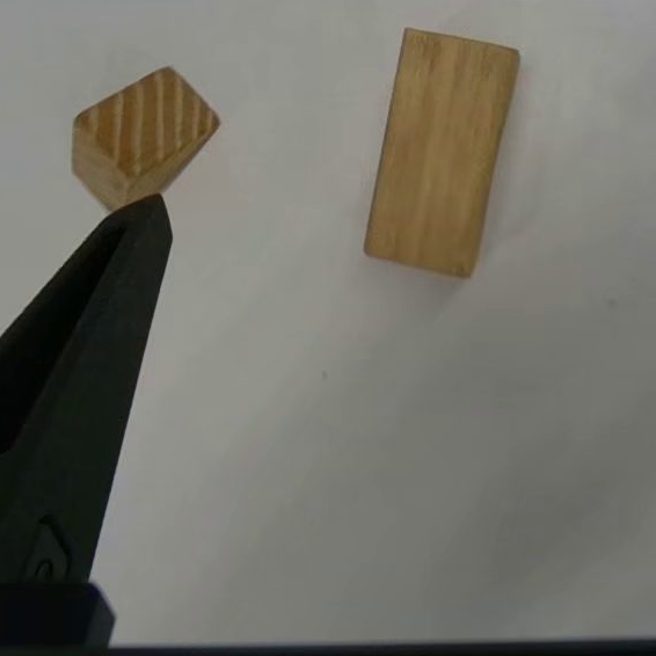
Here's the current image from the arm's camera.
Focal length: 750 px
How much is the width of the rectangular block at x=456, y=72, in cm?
Probably around 2.9 centimeters.
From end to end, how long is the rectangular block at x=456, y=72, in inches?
Maybe 2.3 inches.
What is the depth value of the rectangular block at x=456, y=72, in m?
The depth is 0.189 meters.
